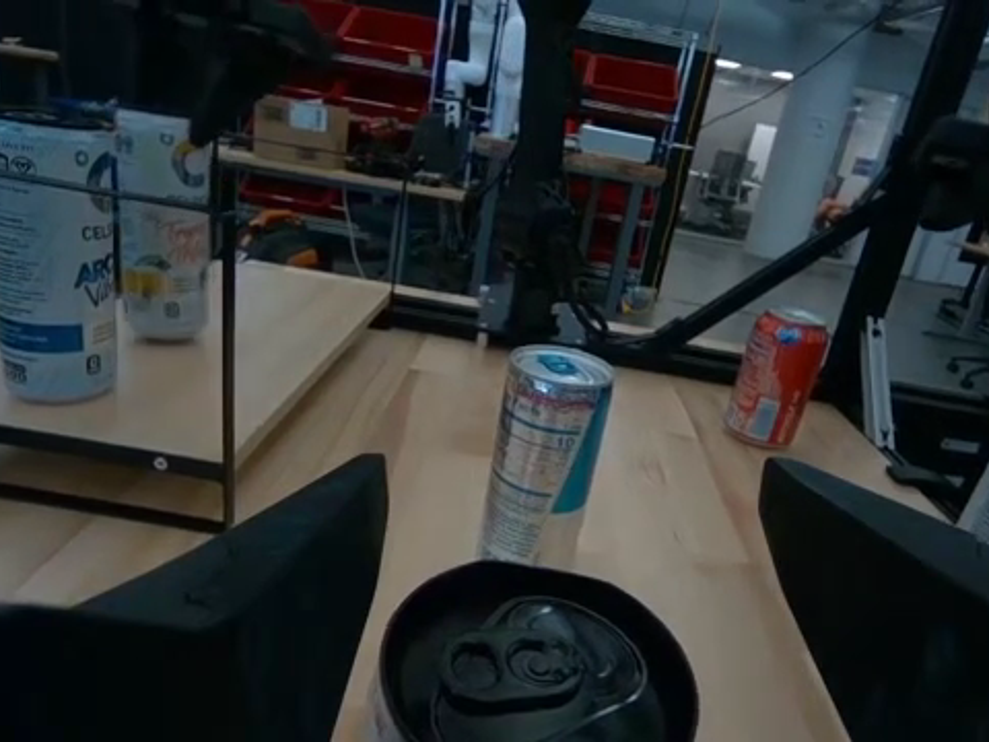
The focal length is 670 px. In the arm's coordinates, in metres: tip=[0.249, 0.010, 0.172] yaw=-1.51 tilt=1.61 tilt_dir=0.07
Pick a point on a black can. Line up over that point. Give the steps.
Black can: at (528, 658)
Going straight down, the gripper lands at: (556, 643)
Error right in the image ≈ -0.005 m
Error up in the image ≈ -0.004 m
Image right, in the arm's axes = (cos(yaw), sin(yaw)) = (cos(-1.51), sin(-1.51)) = (0.061, -0.998)
Image up, in the arm's axes = (-sin(yaw), cos(yaw)) = (0.998, 0.061)
Move = error right × image right + error up × image up = -0.005 × (0.061, -0.998) + (-0.004) × (0.998, 0.061) = (-0.004, 0.005) m
Goal = tip + move = (0.249, 0.010) + (-0.004, 0.005) = (0.245, 0.015) m
Length of the move = √((-0.004)² + 0.005²) = 0.006 m
Lined up already (within 0.02 m)? 0.006 < 0.02, so yes
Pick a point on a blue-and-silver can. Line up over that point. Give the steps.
Blue-and-silver can: at (559, 380)
Going straight down, the gripper lands at: (556, 643)
Error right in the image ≈ 0.010 m
Error up in the image ≈ 0.195 m
Image right, in the arm's axes = (cos(yaw), sin(yaw)) = (cos(-1.51), sin(-1.51)) = (0.061, -0.998)
Image up, in the arm's axes = (-sin(yaw), cos(yaw)) = (0.998, 0.061)
Move = error right × image right + error up × image up = 0.010 × (0.061, -0.998) + 0.195 × (0.998, 0.061) = (0.195, 0.002) m
Goal = tip + move = (0.249, 0.010) + (0.195, 0.002) = (0.444, 0.012) m
Length of the move = √(0.195² + 0.002²) = 0.195 m
Lined up already (within 0.02 m)? 0.195 ≥ 0.02, so no
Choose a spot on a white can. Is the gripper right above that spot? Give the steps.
White can: at (46, 223)
Going straight down, the gripper lands at: (556, 643)
Error right in the image ≈ -0.260 m
Error up in the image ≈ 0.246 m
Image right, in the arm's axes = (cos(yaw), sin(yaw)) = (cos(-1.51), sin(-1.51)) = (0.061, -0.998)
Image up, in the arm's axes = (-sin(yaw), cos(yaw)) = (0.998, 0.061)
Move = error right × image right + error up × image up = -0.260 × (0.061, -0.998) + 0.246 × (0.998, 0.061) = (0.230, 0.274) m
Goal = tip + move = (0.249, 0.010) + (0.230, 0.274) = (0.479, 0.284) m
Length of the move = √(0.230² + 0.274²) = 0.358 m
Lined up (within 0.02 m)? 0.358 ≥ 0.02, so no
